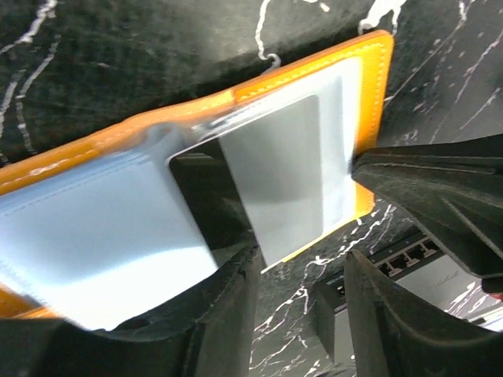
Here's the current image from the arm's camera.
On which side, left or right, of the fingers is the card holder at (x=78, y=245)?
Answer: left
